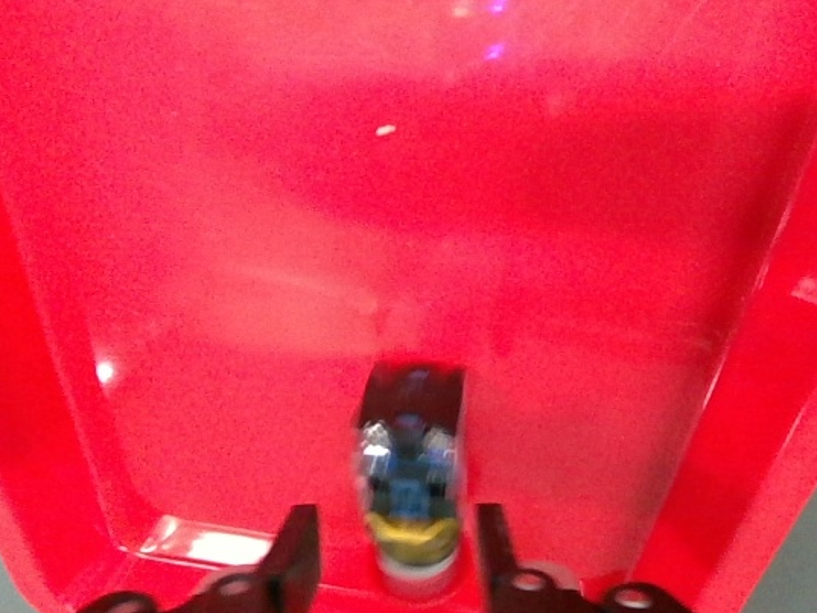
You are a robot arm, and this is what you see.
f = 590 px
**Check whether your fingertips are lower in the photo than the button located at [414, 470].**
Yes.

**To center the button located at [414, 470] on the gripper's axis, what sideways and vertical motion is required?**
Right by 0.2 inches, then up by 1.1 inches.

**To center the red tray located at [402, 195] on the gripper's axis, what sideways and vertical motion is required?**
Right by 0.1 inches, then up by 4.0 inches.

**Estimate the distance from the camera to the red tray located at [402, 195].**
About 6.1 inches.

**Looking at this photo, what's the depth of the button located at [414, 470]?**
About 6.2 inches.

